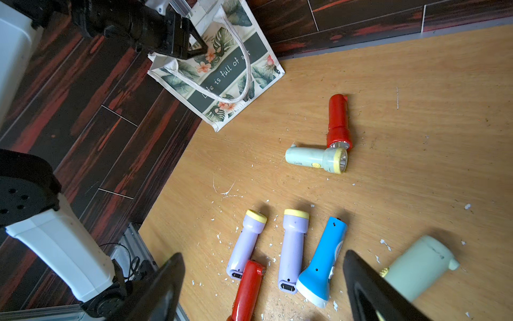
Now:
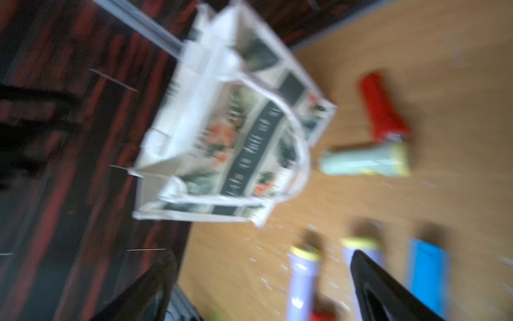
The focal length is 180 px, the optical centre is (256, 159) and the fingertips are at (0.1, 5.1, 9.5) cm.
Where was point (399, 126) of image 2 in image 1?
[346, 138]
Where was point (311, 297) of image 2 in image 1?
[251, 248]
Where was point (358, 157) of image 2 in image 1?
[313, 154]
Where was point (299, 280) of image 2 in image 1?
[245, 234]
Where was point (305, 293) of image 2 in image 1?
[247, 245]
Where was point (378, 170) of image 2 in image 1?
[324, 167]
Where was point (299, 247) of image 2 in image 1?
[252, 211]
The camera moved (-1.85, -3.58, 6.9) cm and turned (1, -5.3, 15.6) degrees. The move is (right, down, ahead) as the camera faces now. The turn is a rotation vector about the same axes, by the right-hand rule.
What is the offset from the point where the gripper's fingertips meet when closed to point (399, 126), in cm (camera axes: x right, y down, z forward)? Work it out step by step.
In image 1: (346, 138)
Lens distortion: small
Corrected for the turn = (346, 138) rotated by (-1, 5.3, -15.6) degrees = (358, 113)
Disparity in x = 358 - 399 = -41 px
Pixels from centre = 358 - 256 = 102 px
Depth = (focal length · move right - pixels from centre · move ahead) / disparity = (180 · (-1.85) - 102 · 6.9) / (-41) = (-333 - 703.8) / (-41) = -1036.8 / (-41) = 25.3 cm
Right of the camera ≈ 20.2 cm
Down from the camera ≈ -4.3 cm
Offset = (right, down, depth) - fingertips = (20.2, -4.3, 25.3) - (0.1, 5.1, 9.5) = (20.1, -9.4, 15.8) cm
Is that point where the fingertips would close? no
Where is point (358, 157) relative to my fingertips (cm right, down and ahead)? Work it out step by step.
In image 1: (313, 154)
Lens distortion: small
Corrected for the turn = (313, 154) rotated by (-1, 5.3, -15.6) degrees = (328, 139)
Disparity in x = 328 - 358 = -30 px
Pixels from centre = 328 - 256 = 72 px
Depth = (focal length · move right - pixels from centre · move ahead) / disparity = (180 · (-1.85) - 72 · 6.9) / (-30) = (-333 - 496.8) / (-30) = -829.8 / (-30) = 27.7 cm
Right of the camera = (x - centre x) · depth / focal length = (358 - 256) · 27.7 / 180 = 15.7 cm
Down from the camera = (y - centre y) · depth / focal length = (157 - 159) · 27.7 / 180 = -0.3 cm
Offset = (right, down, depth) - fingertips = (15.7, -0.3, 27.7) - (0.1, 5.1, 9.5) = (15.6, -5.4, 18.2) cm
Is that point where the fingertips would close? no
